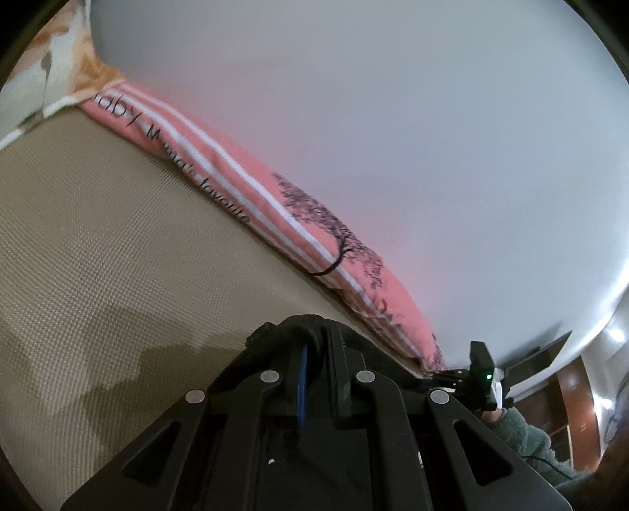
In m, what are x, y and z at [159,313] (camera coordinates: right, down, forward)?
(-0.120, 0.037, 0.156)

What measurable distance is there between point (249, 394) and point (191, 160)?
23.5 cm

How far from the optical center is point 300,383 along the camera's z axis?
0.077 meters

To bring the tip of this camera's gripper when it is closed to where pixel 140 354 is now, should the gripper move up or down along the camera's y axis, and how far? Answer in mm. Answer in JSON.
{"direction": "down", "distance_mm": 27}

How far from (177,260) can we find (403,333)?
419mm

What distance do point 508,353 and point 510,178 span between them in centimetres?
132.7

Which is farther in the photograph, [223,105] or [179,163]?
[223,105]

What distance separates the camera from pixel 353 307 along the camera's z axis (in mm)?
409

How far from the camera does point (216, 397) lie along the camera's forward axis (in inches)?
2.73

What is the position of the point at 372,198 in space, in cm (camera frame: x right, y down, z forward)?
(11.7, -13.6, 47.0)

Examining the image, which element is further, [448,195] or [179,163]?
[448,195]

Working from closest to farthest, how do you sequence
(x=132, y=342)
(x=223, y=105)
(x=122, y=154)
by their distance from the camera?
1. (x=132, y=342)
2. (x=122, y=154)
3. (x=223, y=105)

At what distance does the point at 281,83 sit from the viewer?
1.039 feet

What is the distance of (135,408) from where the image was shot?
10.5 cm

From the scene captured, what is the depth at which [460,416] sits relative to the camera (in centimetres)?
5.4

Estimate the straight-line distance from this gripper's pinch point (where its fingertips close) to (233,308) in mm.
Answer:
122

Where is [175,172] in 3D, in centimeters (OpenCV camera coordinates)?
(-15.6, -10.4, 22.5)

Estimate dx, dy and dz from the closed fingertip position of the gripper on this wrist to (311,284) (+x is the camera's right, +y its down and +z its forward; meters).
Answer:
(-0.005, -0.007, 0.231)

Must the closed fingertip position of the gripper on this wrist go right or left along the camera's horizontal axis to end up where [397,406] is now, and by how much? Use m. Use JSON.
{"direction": "right", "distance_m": 0.026}

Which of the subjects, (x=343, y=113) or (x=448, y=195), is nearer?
(x=343, y=113)

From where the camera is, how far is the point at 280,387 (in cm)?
7.5

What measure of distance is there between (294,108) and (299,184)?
150mm

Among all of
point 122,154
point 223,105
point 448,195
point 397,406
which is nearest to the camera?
point 397,406

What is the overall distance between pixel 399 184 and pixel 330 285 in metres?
0.258

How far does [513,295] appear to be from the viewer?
0.702 m

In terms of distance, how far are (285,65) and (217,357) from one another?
42.2 centimetres

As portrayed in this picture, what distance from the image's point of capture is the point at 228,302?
22.1cm
